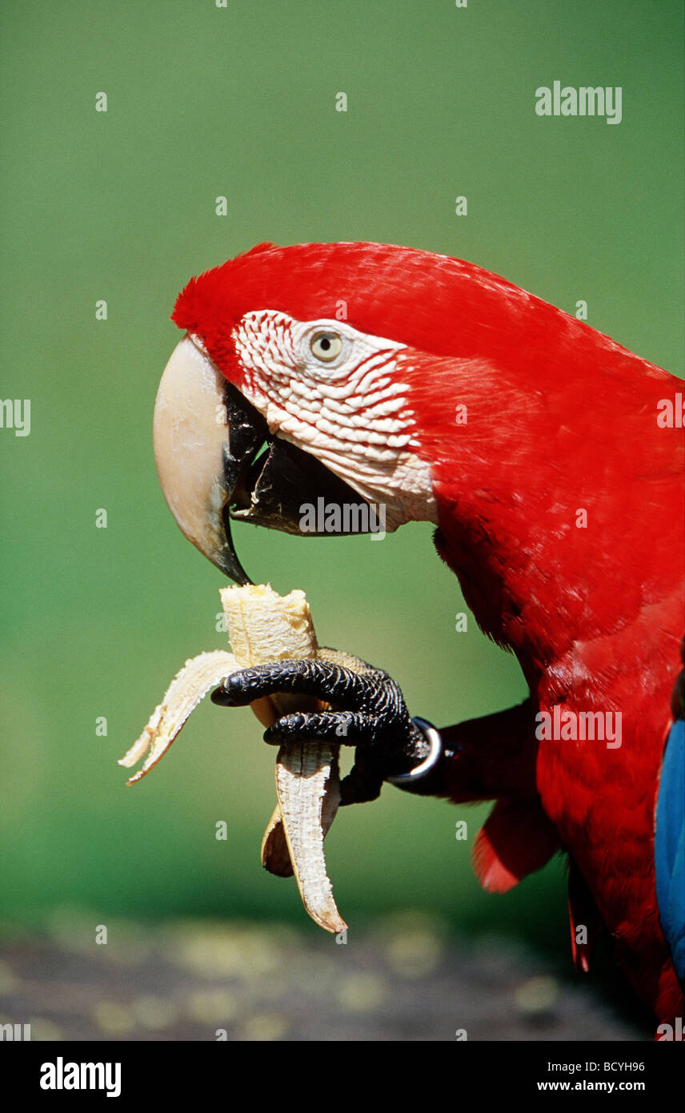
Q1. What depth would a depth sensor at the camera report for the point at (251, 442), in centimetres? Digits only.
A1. 47

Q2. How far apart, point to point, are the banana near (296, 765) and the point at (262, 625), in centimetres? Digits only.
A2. 5

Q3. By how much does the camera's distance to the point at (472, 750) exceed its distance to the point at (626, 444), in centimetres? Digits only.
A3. 11

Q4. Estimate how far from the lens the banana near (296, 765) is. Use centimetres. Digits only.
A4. 47

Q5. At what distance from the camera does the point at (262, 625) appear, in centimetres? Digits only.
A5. 47

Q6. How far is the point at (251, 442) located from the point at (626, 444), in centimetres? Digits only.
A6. 13

